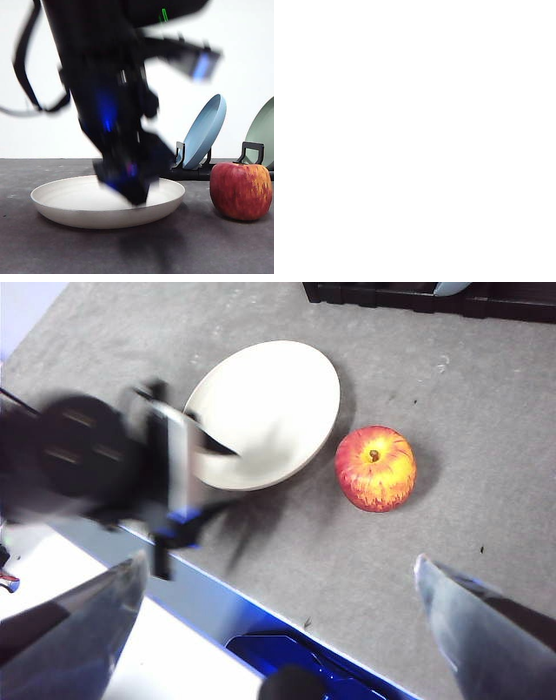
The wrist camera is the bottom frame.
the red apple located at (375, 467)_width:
2.5 inches
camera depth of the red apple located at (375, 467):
12.7 inches
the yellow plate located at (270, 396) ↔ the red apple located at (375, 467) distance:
8.2 inches
